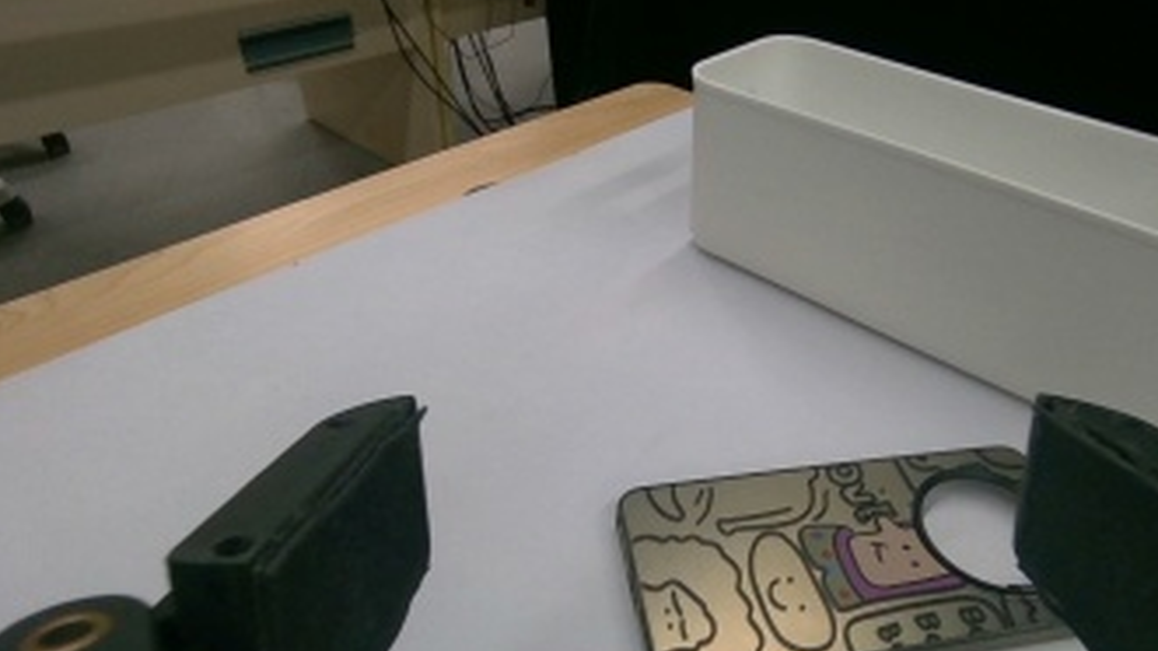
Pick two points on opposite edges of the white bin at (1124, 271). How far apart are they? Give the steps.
Physical size ≈ 12.7 cm
Edges: (980, 375), (1055, 109)
Size in the image = sqrt((1055 - 980)^2 + (375 - 109)^2) = 276 px
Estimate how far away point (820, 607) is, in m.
0.234
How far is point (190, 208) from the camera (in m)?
1.546
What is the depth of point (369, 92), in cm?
165.6
